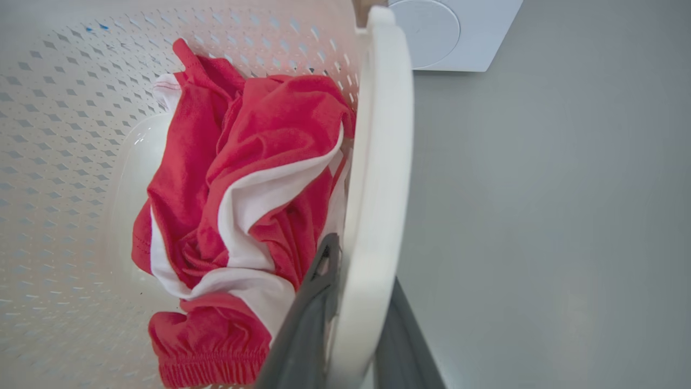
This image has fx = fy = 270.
- How far is the point at [54, 346] from where the picture was taken?
- 14.9 centimetres
- How far is the point at [591, 117] from where the picture was taken?
- 17.1 centimetres
- How far is the point at [199, 313] from where the picture was taken?
- 13.8 centimetres
- How far is the point at [332, 93] from where the picture was taken?
- 14.0 centimetres
- How far is the point at [467, 328] from where the picture was taken?
- 17.3 centimetres
